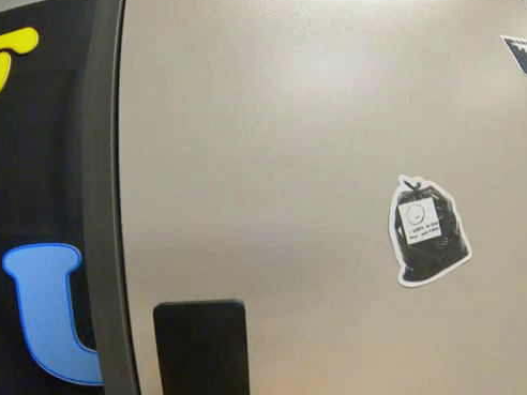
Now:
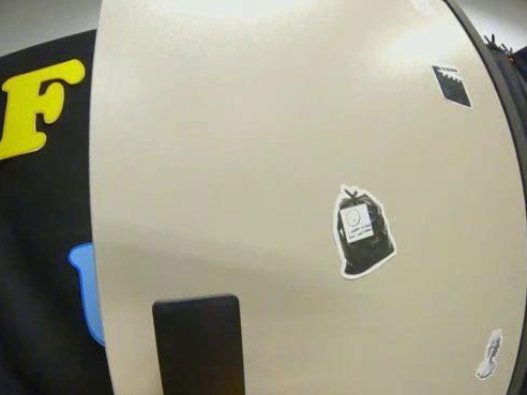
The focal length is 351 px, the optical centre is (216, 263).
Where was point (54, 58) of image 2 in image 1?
[6, 27]
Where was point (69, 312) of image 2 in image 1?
[3, 325]
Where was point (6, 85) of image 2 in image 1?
out of view
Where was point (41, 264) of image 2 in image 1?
out of view
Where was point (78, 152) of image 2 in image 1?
[16, 133]
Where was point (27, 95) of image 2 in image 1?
out of view
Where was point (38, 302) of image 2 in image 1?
out of view
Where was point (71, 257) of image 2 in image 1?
[6, 259]
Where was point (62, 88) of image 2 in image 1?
[10, 58]
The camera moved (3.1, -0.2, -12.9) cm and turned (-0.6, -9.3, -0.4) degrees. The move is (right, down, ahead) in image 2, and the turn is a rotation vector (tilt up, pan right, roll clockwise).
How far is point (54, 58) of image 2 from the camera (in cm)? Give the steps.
Same point in image 1: (6, 27)
Lens distortion: too large to triangulate
Depth by eye: about 77.2 cm
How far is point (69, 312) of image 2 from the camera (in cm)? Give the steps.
Same point in image 1: (3, 325)
Lens distortion: too large to triangulate
Depth by eye: about 79.3 cm
